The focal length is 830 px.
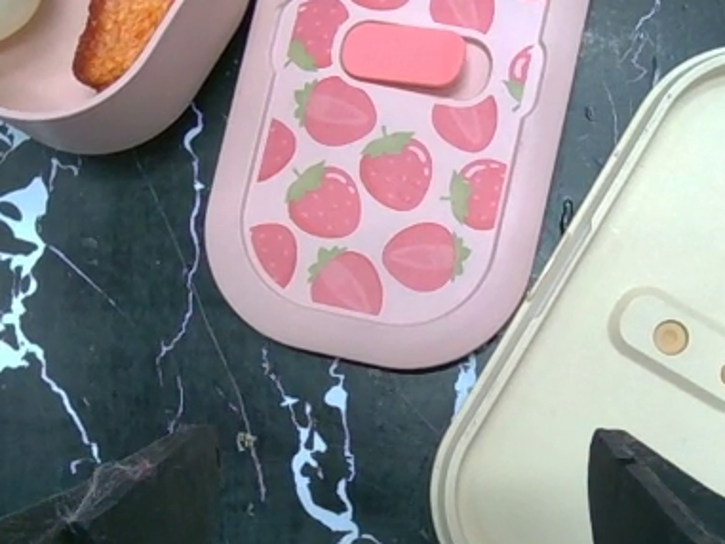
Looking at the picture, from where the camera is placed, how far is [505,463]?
0.783 ft

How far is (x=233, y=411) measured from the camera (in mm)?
263

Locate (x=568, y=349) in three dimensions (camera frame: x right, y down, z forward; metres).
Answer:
(0.062, 0.023, 0.242)

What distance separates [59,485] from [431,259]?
139 mm

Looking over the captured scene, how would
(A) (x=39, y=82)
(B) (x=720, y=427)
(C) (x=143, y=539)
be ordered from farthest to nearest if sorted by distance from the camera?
(A) (x=39, y=82)
(B) (x=720, y=427)
(C) (x=143, y=539)

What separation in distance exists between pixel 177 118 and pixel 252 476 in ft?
0.39

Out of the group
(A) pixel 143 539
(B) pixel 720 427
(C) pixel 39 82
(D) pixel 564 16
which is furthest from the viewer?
(C) pixel 39 82

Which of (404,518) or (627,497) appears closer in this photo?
(627,497)

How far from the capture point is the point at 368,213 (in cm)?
25.6

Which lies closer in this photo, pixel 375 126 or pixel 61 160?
pixel 375 126

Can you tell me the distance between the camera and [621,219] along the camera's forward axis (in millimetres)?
245

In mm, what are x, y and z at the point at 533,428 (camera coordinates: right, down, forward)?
(51, 47, 239)

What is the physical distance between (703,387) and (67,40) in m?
0.23

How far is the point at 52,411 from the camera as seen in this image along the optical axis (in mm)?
273

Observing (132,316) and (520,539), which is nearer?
(520,539)

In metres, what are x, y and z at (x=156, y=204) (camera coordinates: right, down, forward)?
(-0.066, -0.021, 0.279)

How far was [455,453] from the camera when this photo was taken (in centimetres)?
23.5

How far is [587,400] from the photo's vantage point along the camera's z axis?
239 millimetres

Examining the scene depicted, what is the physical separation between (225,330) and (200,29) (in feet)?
0.30

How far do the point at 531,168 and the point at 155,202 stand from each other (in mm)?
122

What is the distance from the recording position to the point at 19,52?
0.28 meters

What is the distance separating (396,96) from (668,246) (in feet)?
0.31

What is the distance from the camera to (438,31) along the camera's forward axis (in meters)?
0.26
